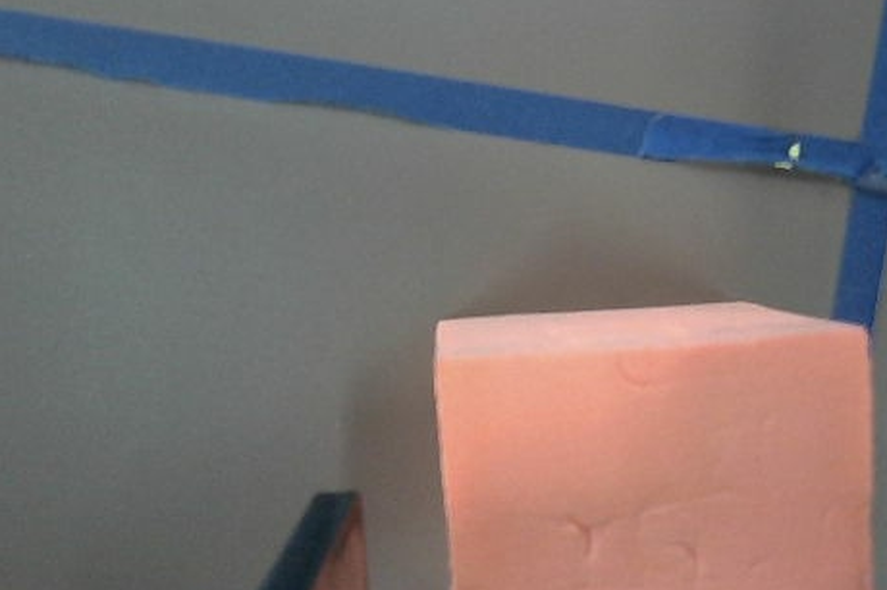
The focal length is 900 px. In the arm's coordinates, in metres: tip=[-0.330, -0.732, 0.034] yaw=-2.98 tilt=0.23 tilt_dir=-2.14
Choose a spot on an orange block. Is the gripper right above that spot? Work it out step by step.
Orange block: at (660, 465)
Spot straight below the gripper: (632, 516)
Gap right in the picture ≈ -0.003 m
Gap up in the picture ≈ 0.018 m
Picture right, in the arm's axes = (cos(yaw), sin(yaw)) = (cos(-2.98), sin(-2.98)) = (-0.987, -0.161)
Picture up, in the arm's axes = (-sin(yaw), cos(yaw)) = (0.161, -0.987)
Move = gap right × picture right + gap up × picture up = -0.003 × (-0.987, -0.161) + 0.018 × (0.161, -0.987) = (0.006, -0.017) m
Goal = tip + move = (-0.330, -0.732) + (0.006, -0.017) = (-0.324, -0.749) m
Length of the move = √(0.006² + (-0.017)²) = 0.018 m
Lined up (within 0.02 m)? 0.018 < 0.02, so yes
